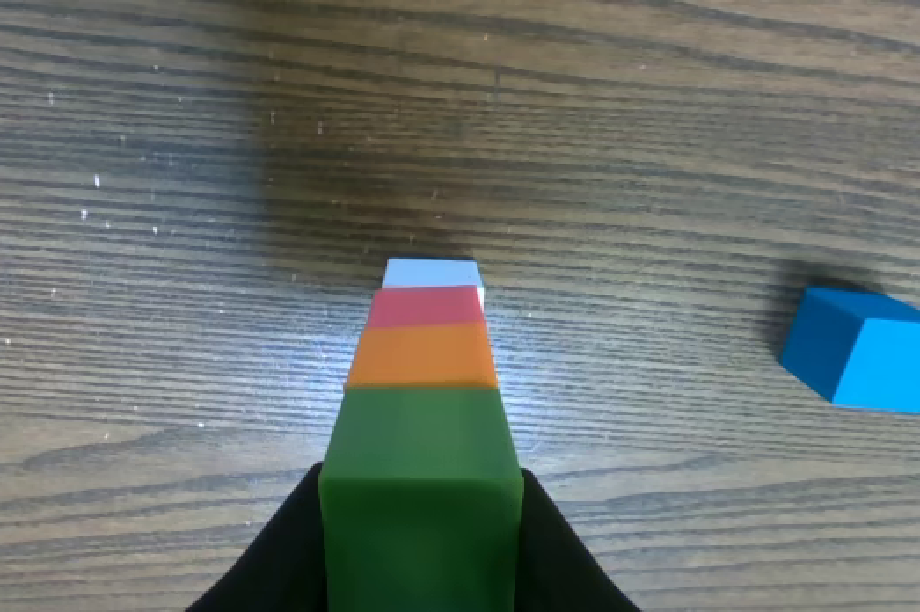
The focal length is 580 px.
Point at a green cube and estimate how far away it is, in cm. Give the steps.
Location: (423, 475)
Opposite edges: (322, 507), (519, 509)
Size in pixels = √((519 − 322)² + (509 − 507)²) = 197 px
Actual size ≈ 2.5 cm
Depth = focal length × actual size ÷ size in pixels = 580 × 2.5 ÷ 197 = 7.4 cm
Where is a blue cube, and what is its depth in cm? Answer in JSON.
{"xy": [868, 349], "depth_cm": 14.9}
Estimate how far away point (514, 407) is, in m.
0.186
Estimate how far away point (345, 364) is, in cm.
18.1
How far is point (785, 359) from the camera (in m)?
0.175
